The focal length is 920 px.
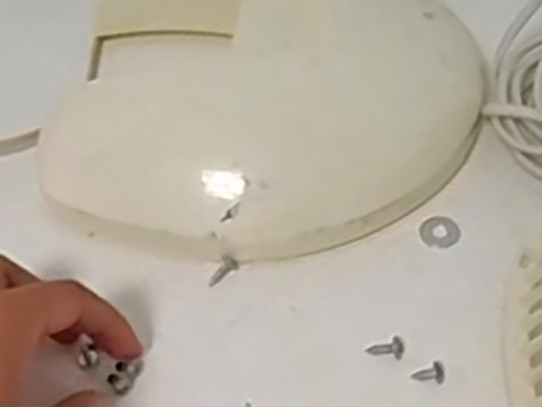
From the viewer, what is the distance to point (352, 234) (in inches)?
14.53

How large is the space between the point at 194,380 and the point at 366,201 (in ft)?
0.316

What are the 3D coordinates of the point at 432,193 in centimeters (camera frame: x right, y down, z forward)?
(6.6, -0.4, 37.5)

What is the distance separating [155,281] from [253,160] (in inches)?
2.46

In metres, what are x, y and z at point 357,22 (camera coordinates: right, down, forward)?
(0.037, -0.078, 0.392)

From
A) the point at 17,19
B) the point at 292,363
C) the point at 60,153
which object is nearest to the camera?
the point at 292,363

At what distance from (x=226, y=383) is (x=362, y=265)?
0.243 feet

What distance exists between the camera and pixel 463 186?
0.393 metres

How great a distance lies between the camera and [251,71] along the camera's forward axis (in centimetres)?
38.2

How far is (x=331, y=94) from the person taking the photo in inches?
14.55

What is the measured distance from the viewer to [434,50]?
15.61 inches

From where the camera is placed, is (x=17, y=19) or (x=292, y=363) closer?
(x=292, y=363)

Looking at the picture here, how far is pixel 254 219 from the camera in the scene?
364mm

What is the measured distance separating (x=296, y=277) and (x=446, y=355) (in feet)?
0.220

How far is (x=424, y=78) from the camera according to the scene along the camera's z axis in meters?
0.383

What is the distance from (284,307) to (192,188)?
0.195ft

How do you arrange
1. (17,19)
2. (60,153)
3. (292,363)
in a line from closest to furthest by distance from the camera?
(292,363) < (60,153) < (17,19)

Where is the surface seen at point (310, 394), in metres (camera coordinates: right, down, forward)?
(0.014, 0.069, 0.335)

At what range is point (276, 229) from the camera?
0.364m

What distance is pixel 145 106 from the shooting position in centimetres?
38.6

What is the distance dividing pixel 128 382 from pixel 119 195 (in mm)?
77

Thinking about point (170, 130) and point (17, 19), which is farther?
point (17, 19)
